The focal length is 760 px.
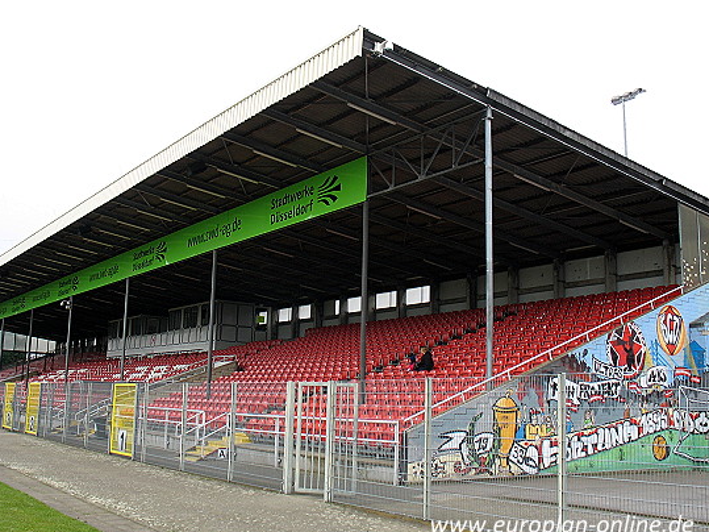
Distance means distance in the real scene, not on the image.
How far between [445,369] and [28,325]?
149 feet

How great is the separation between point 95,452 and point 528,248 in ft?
44.4

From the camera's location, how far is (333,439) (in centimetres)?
1012

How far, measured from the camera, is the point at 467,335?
21503mm

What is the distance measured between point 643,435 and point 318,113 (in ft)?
33.1

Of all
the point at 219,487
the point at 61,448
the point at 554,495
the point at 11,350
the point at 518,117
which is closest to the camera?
the point at 554,495

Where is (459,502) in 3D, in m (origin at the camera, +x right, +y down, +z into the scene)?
(1.15, 2.59, 8.37)

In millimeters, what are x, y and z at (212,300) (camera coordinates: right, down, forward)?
(-4244, 1039, 22646)

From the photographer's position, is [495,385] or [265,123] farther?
[265,123]

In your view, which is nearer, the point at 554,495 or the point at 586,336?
the point at 554,495

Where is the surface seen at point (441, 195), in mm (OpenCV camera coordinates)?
(2240, -1819, 19622)

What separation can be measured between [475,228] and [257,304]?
62.0ft

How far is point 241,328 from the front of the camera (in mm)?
37808

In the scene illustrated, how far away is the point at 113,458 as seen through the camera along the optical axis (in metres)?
16.2

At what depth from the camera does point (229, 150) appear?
58.9 ft

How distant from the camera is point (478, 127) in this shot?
14.7 metres

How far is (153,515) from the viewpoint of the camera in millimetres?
9009

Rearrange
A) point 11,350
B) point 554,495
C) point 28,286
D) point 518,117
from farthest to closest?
point 11,350 → point 28,286 → point 518,117 → point 554,495

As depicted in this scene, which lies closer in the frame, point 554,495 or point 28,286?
point 554,495

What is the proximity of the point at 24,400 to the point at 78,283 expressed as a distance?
24.4ft

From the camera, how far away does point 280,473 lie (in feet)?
37.0

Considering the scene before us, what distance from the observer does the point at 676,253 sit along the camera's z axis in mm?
21053

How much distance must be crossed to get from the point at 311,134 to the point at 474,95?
3869 millimetres
